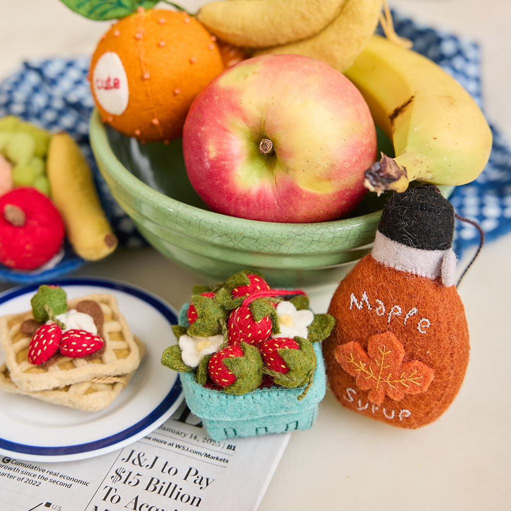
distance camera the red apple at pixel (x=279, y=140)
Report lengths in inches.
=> 12.0
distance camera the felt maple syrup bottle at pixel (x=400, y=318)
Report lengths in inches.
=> 11.4
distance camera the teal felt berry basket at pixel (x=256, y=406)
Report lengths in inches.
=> 11.3
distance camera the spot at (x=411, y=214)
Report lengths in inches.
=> 10.9
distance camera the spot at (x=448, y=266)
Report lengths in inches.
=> 11.0
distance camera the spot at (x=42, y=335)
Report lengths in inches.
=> 12.0
